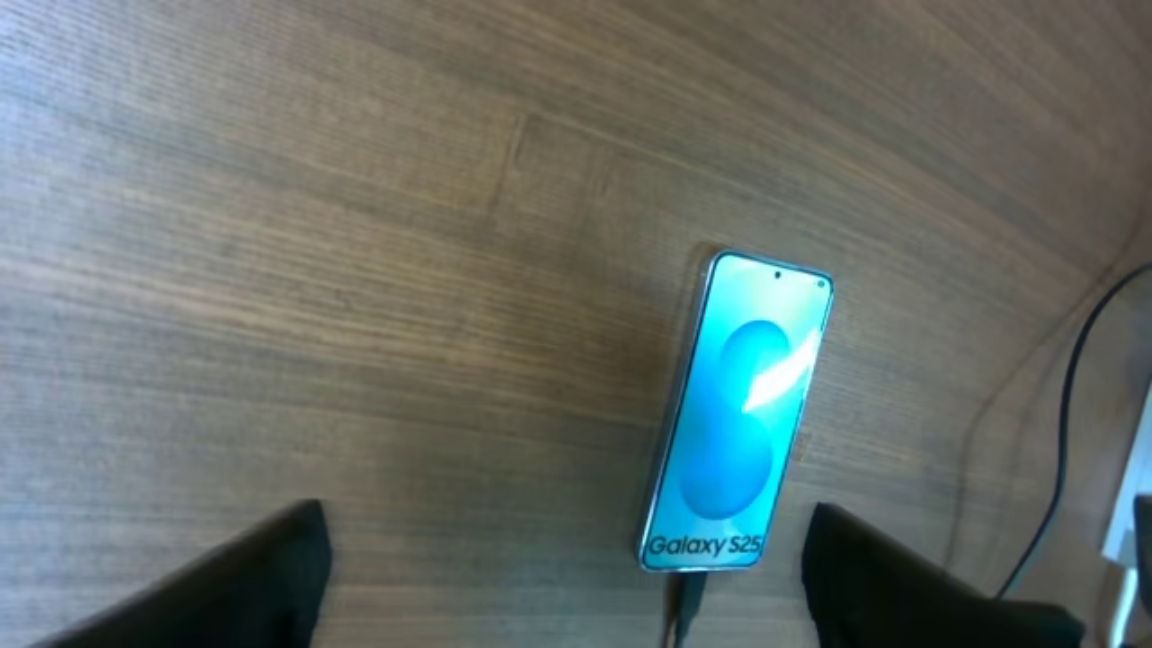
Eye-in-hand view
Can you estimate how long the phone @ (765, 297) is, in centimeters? Probably 14.6cm.
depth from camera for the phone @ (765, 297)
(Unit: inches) Roughly 10.0in.
